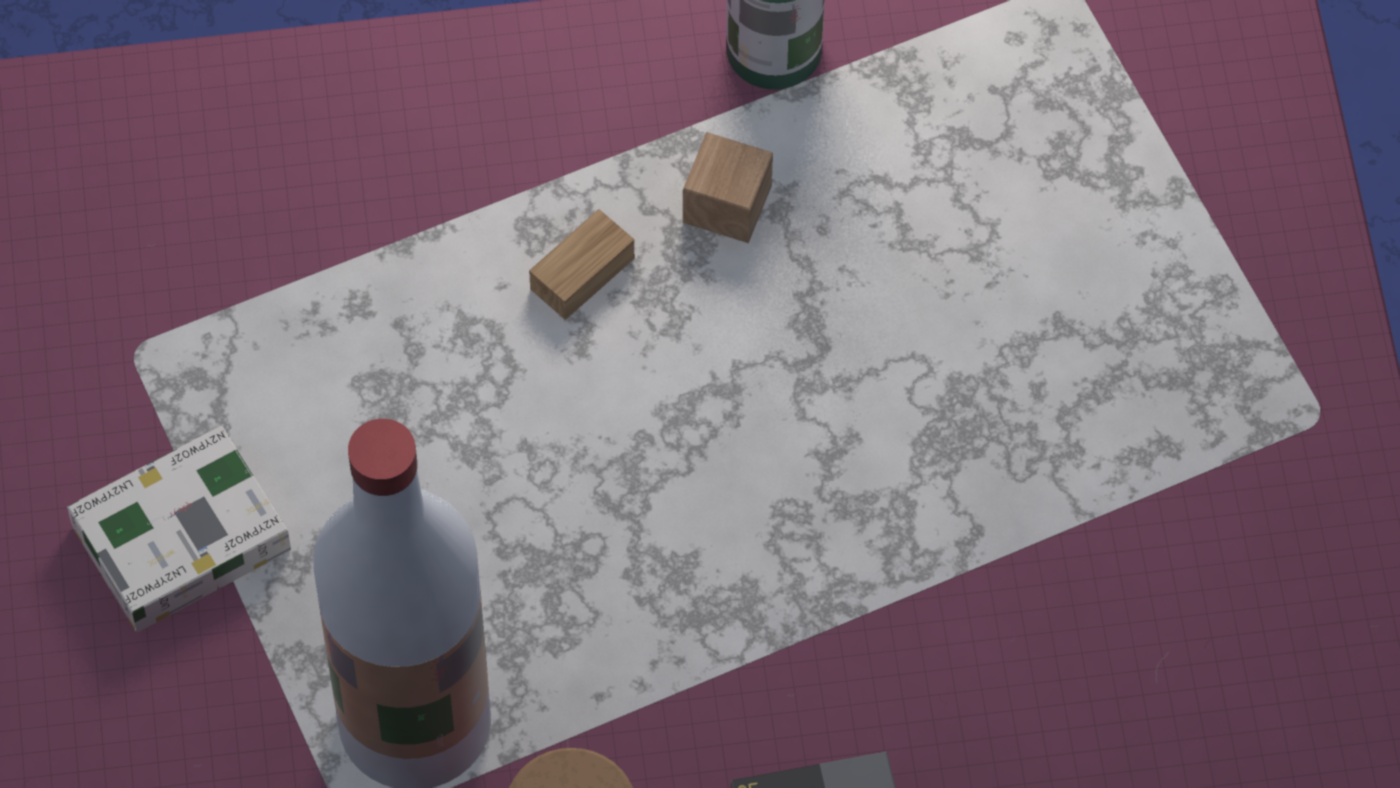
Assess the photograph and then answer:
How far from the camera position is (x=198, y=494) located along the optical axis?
238.9cm

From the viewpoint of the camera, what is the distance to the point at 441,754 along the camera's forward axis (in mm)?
2311

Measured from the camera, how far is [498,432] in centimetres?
243.3

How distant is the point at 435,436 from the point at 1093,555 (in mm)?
341

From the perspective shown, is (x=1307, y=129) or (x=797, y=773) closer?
(x=797, y=773)

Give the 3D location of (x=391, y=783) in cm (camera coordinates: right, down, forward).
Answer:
(-15.2, 19.2, 233.9)

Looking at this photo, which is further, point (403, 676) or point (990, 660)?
point (990, 660)

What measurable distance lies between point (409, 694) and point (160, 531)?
0.680 feet

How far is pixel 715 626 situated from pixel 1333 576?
0.313 meters

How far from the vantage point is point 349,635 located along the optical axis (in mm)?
2193

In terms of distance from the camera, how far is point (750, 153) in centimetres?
246.7

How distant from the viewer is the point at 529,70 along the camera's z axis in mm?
2532

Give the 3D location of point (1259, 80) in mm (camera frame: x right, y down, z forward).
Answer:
(298, -167, 2532)

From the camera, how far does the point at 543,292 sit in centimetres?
245.9

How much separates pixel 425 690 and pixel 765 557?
23.8cm

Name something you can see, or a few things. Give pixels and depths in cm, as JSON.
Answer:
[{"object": "bottle", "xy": [402, 619], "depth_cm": 217.1}]

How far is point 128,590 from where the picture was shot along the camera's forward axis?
2.364 meters
